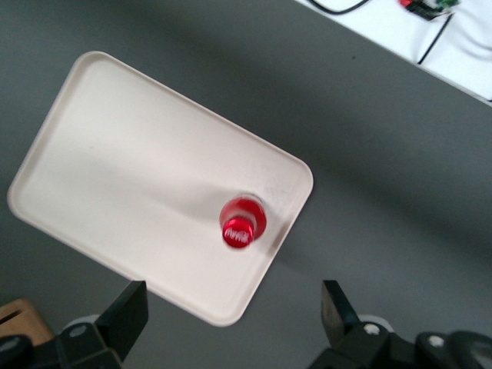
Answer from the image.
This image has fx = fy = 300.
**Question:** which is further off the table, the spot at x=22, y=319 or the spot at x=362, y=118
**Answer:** spot at x=22, y=319

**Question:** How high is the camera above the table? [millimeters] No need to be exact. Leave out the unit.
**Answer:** 429

